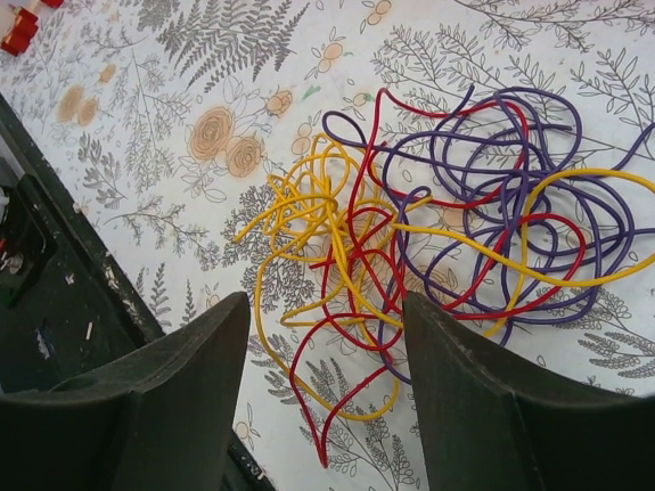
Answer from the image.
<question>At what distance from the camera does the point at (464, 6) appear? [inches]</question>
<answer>About 8.8 in.</answer>
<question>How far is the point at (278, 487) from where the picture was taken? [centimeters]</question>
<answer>About 20.7 cm.</answer>
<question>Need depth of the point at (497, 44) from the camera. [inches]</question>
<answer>About 8.2 in.</answer>
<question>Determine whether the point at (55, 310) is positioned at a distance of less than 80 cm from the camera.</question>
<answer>Yes.</answer>
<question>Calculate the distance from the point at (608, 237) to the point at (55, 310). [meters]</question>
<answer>About 0.371 m.</answer>
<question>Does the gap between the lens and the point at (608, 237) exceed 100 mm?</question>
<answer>Yes.</answer>
